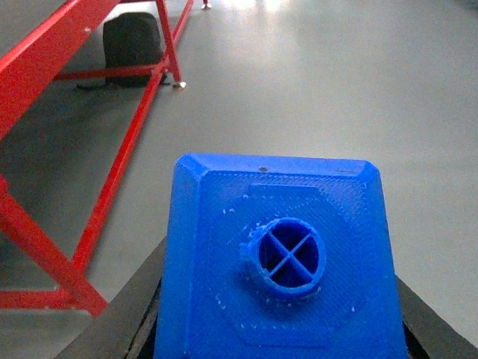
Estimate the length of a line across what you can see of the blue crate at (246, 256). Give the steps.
Real size ≈ 4.3 cm
Edge pixels: (166, 256), (391, 256)
Size in the image = 391 - 166 = 225 px
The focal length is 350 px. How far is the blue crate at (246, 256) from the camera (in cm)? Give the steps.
Distance = focal length · real size / size in the image = 350 · 4.3 / 225 = 6.7 cm
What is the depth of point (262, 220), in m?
0.07
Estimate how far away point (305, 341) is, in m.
0.06
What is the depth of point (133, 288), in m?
0.07
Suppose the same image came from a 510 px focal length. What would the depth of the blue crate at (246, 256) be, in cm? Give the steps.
Distance = focal length · real size / size in the image = 510 · 4.3 / 225 = 9.7 cm
